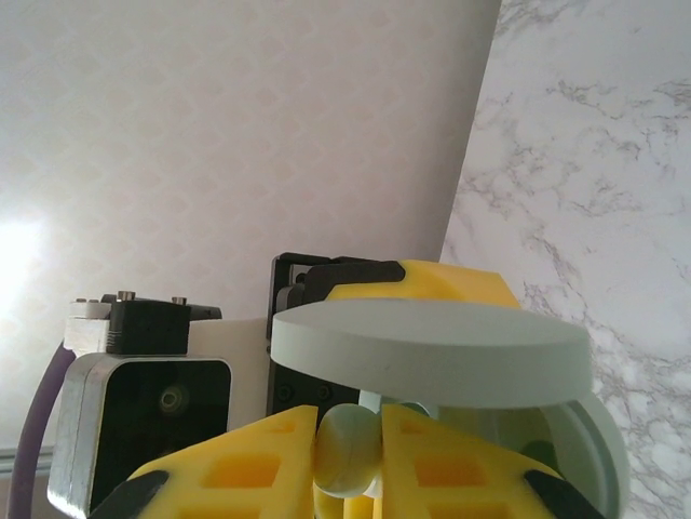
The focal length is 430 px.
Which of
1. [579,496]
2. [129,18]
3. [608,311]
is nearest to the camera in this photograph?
[579,496]

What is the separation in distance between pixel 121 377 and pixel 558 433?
10.1 cm

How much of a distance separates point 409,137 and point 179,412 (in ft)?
2.073

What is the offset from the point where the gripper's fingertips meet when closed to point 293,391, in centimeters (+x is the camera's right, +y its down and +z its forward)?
(-1.9, 1.0, 5.6)

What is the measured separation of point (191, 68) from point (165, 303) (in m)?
0.524

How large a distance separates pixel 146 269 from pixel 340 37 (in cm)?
43.8

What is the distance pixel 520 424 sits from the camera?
0.081 metres

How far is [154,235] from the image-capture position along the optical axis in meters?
0.611

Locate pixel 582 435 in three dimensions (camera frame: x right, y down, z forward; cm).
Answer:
(4.0, 2.9, 7.1)

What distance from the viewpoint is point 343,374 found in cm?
6.3

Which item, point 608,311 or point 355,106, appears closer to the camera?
point 608,311

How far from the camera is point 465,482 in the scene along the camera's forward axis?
6.9 centimetres

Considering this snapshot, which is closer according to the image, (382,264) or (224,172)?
(382,264)

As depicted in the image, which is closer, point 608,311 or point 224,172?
point 608,311

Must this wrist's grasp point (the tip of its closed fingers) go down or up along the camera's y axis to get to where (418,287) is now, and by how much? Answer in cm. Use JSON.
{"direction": "up", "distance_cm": 2.9}

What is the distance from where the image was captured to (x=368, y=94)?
0.642 metres

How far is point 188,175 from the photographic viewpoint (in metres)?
0.599

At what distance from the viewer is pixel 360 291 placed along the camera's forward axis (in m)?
0.124

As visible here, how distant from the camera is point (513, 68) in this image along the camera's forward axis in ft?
1.829

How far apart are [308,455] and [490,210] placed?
56.2cm

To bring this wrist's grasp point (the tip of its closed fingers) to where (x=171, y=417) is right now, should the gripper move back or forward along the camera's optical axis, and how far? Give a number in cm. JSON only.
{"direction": "forward", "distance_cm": 2.6}

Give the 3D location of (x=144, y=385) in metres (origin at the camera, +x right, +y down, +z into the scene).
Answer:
(-0.054, 0.033, 0.113)

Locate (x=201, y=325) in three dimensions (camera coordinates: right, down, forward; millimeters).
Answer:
(-51, 22, 151)

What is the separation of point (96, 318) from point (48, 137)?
528mm

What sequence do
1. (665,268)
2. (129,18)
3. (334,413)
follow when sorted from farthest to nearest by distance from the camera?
(129,18)
(665,268)
(334,413)

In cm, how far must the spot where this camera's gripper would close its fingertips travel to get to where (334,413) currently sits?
0.5

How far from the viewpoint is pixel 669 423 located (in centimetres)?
34.3
